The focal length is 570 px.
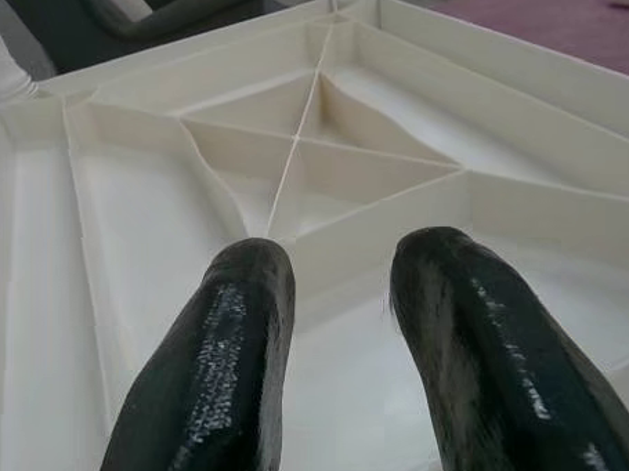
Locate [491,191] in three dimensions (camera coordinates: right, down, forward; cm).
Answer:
(6.7, -1.7, 21.5)

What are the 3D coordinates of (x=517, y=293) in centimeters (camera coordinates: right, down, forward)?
(2.6, 0.7, 7.2)

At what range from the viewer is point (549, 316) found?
70mm

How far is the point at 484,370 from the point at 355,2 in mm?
387

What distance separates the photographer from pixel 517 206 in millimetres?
212

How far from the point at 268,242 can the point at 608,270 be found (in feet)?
0.485

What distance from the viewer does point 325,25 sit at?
398 mm

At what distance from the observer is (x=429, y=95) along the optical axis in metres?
0.330

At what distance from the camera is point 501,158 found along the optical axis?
26.0 cm

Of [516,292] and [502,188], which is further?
[502,188]

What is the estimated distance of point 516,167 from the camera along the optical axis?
25.2 centimetres

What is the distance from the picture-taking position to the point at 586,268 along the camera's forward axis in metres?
0.198

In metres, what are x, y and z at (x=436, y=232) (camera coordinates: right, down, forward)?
(0.020, -0.001, 0.095)

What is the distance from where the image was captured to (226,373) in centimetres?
6.1

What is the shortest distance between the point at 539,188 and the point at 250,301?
16.0 centimetres

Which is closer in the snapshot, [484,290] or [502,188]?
[484,290]

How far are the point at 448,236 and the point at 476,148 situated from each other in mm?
192

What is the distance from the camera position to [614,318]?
0.176 m

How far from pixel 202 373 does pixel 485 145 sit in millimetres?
237

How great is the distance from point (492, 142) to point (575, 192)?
8.3cm
